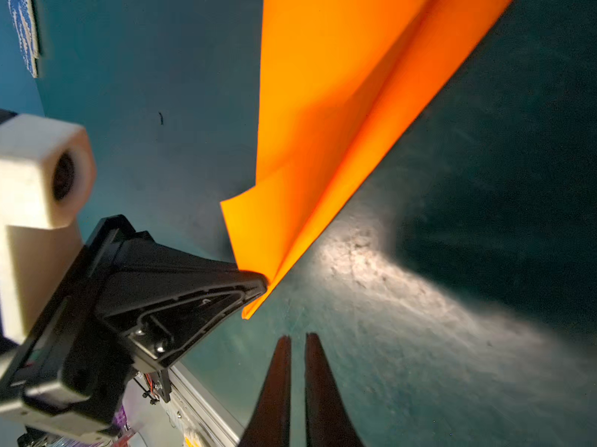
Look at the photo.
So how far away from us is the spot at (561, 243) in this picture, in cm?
Its depth is about 7.9 centimetres.

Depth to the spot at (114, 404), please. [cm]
That's 12.7 centimetres.

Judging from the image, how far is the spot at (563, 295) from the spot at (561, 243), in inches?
It comes to 0.7 inches.

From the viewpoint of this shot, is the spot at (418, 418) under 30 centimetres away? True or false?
True

